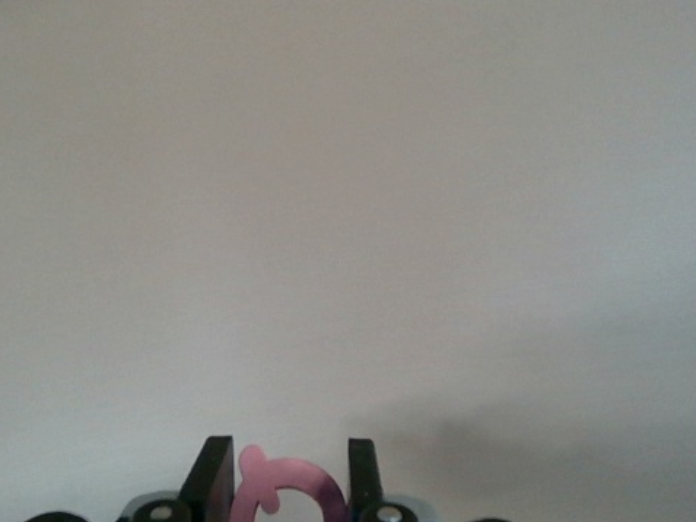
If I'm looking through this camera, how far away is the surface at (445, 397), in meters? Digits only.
0.223
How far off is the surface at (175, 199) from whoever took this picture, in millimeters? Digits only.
263
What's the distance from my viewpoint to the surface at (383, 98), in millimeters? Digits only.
258
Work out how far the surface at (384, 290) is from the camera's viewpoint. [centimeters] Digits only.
23.7
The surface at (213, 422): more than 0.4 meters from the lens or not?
No
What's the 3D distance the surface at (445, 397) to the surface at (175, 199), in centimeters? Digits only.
15.1
